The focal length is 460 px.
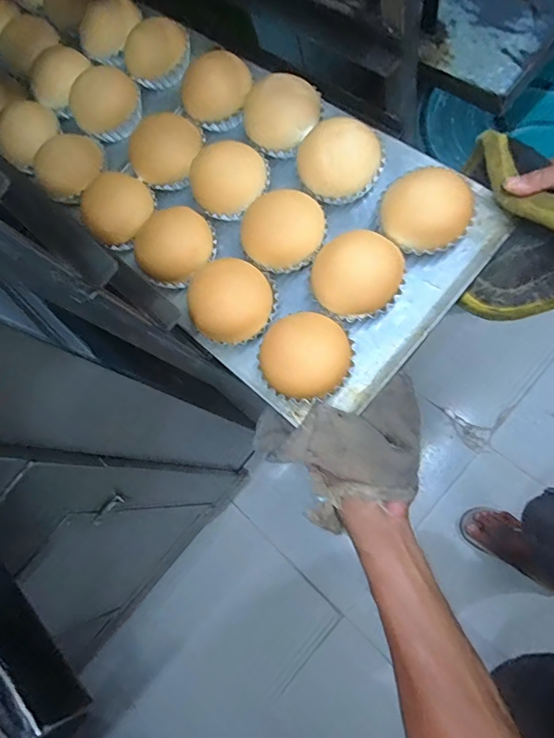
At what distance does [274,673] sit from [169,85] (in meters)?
1.356

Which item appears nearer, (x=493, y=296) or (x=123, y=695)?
(x=493, y=296)

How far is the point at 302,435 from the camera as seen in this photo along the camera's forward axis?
46.6cm

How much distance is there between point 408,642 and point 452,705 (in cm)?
4.7

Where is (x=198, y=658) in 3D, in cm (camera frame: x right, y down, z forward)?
(-22.0, 80.9, 127.7)

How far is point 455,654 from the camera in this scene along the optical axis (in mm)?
355

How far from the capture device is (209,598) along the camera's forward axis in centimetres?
130.1

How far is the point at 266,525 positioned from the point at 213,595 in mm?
251

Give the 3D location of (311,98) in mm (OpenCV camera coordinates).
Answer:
(40, -310, 525)

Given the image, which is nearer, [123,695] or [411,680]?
[411,680]

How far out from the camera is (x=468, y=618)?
107.6 centimetres

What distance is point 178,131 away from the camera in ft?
1.836

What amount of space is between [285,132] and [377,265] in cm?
20.7

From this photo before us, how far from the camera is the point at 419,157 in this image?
52.0cm

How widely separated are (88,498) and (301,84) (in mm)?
953

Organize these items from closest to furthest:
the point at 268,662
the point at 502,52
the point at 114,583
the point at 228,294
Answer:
the point at 228,294 → the point at 502,52 → the point at 114,583 → the point at 268,662

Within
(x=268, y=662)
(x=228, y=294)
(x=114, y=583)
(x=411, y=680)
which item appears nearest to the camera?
(x=411, y=680)

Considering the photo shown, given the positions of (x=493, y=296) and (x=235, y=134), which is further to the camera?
(x=235, y=134)

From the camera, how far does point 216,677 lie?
1.260 metres

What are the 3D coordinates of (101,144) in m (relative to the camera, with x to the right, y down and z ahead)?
(-0.238, -0.306, 0.622)

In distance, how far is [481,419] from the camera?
1.228 meters

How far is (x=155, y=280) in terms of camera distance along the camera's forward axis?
1.736 ft

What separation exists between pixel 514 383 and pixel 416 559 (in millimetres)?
993
